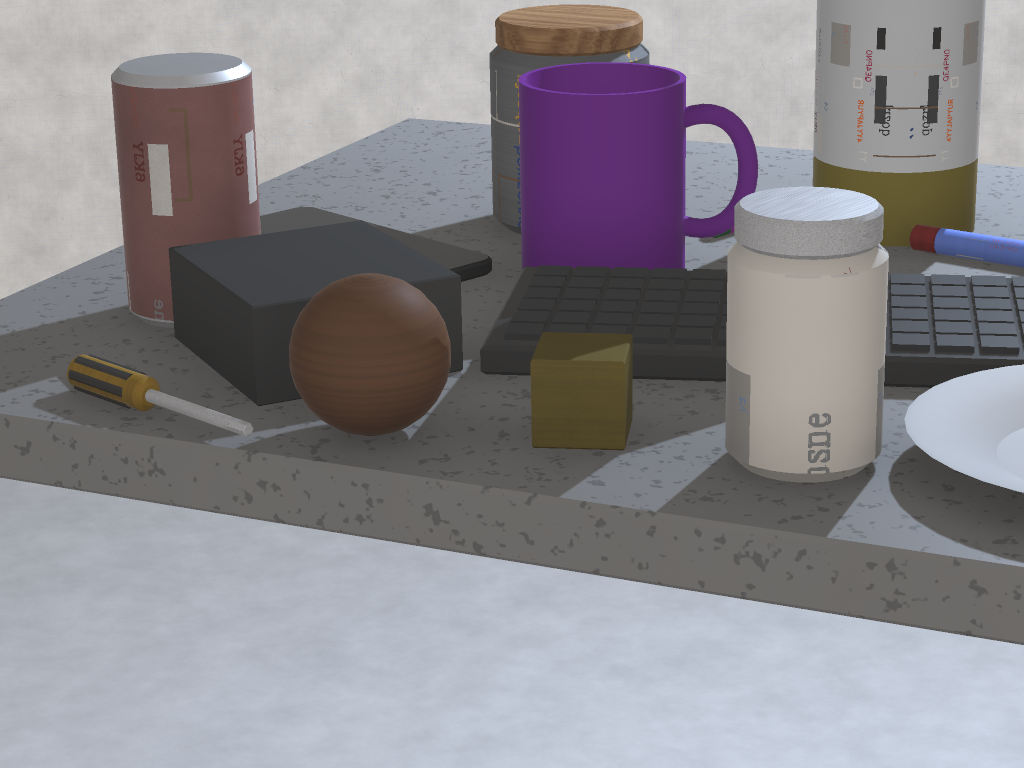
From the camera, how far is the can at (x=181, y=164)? approx. 105.1 centimetres
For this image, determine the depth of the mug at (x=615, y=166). approx. 110.5 centimetres
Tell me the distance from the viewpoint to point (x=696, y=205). approx. 128.5 centimetres
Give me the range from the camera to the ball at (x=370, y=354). approx. 89.7 centimetres
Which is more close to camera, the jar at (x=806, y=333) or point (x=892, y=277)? the jar at (x=806, y=333)
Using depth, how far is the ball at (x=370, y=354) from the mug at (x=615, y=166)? approx. 25.3 centimetres
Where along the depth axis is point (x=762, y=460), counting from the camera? approx. 87.4 centimetres
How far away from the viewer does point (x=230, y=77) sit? approx. 105.2 centimetres
